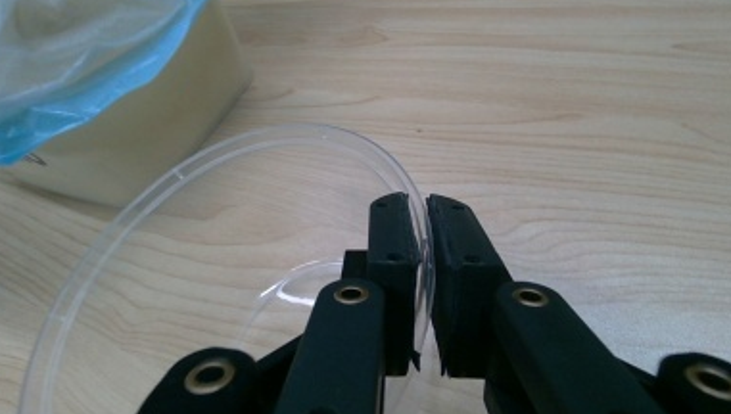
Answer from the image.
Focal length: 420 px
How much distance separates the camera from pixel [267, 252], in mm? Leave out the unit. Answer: 205
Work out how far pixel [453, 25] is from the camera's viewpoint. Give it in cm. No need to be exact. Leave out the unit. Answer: 28
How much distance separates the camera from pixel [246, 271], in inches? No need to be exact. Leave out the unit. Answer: 8
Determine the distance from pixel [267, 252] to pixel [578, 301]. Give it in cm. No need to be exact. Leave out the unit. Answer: 14
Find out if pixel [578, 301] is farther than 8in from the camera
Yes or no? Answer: No.
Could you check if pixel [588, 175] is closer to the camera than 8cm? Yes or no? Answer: No.
